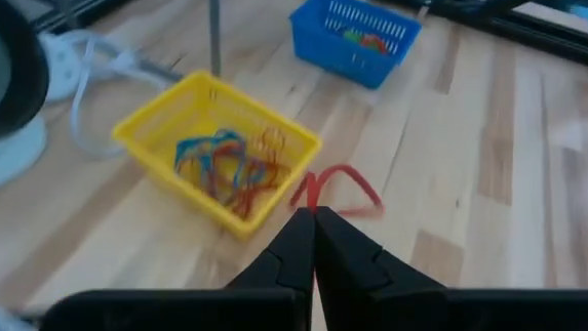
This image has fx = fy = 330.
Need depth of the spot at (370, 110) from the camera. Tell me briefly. Estimated at 42.6 centimetres.
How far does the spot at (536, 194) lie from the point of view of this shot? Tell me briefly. Estimated at 38.1 centimetres.
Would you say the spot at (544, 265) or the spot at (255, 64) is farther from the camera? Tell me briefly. The spot at (255, 64), I'd say.
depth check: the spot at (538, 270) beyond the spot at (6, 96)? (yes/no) Yes.
